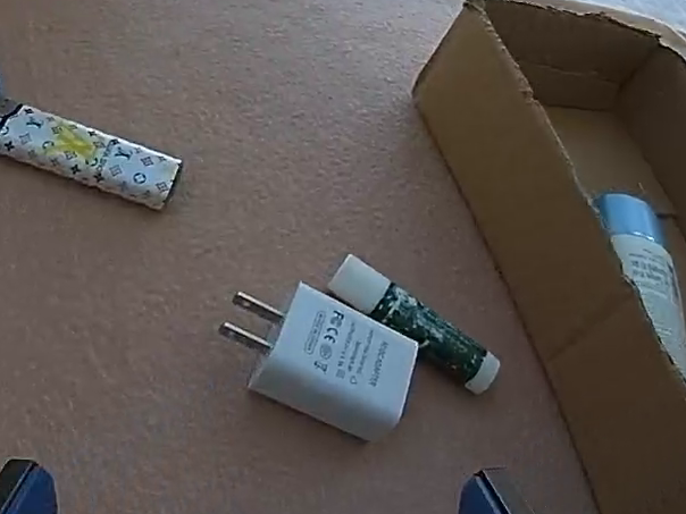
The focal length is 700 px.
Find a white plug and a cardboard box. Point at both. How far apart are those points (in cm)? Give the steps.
White plug: at (333, 363), depth ~ 21.7 cm
Cardboard box: at (528, 163), depth ~ 26.4 cm
Offset in the image plane ~ 11.2 cm
Depth offset = 26.4 - 21.7 = 4.7 cm
Distance = sqrt(offset in the image plane**2 + depth offset**2) = sqrt(11.2**2 + 4.7**2) = 12.1 cm
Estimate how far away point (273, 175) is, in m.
0.280
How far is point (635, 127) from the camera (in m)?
0.377
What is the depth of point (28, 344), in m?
0.213
